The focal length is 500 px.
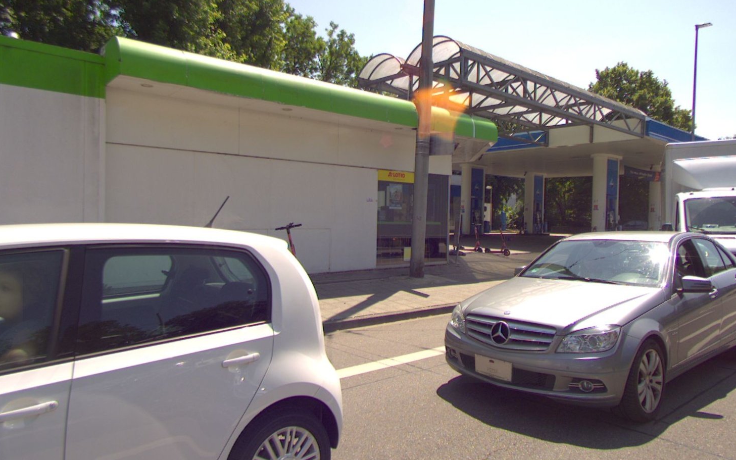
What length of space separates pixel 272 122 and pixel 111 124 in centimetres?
306

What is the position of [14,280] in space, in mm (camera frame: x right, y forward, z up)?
(-1421, 2003, -196)

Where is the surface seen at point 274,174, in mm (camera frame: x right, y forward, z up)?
(-1971, 10453, 1118)

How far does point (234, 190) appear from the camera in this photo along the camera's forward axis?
9.88 m

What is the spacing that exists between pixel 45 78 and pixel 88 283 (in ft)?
21.1

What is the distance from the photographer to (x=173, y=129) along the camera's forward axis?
9.05 meters

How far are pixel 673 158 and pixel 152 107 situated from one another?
35.8 feet

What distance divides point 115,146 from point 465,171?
27.1 m

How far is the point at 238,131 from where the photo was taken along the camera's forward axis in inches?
388

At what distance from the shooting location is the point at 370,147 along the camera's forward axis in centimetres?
1202

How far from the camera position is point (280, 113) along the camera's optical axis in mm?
10411

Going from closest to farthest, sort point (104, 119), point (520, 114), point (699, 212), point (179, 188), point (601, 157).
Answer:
point (104, 119), point (179, 188), point (699, 212), point (520, 114), point (601, 157)

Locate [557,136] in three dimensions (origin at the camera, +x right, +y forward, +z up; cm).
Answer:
(907, 2402, 433)

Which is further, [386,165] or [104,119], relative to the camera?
[386,165]

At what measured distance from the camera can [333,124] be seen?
11315 millimetres

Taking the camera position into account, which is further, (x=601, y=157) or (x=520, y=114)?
(x=601, y=157)

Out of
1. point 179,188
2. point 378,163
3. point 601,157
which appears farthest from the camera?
point 601,157

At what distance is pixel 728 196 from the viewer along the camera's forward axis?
934 centimetres

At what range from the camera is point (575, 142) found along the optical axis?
2336 cm

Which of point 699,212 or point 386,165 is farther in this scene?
point 386,165

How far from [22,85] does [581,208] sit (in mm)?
48881

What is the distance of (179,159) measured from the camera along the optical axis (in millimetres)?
9170

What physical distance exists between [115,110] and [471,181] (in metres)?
27.3
